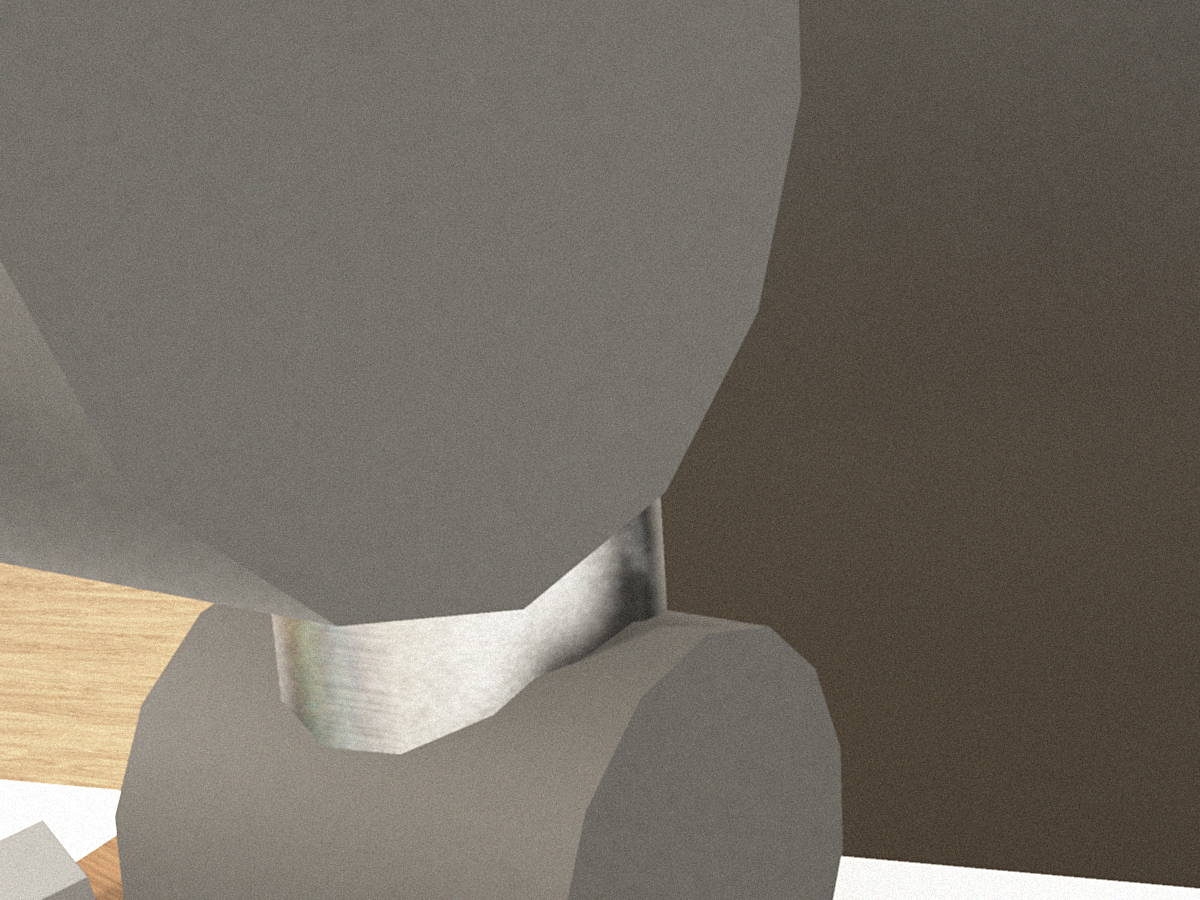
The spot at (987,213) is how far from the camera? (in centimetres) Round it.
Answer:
83 centimetres
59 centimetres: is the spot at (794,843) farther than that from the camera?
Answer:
No
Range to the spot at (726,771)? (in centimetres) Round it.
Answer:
37 centimetres
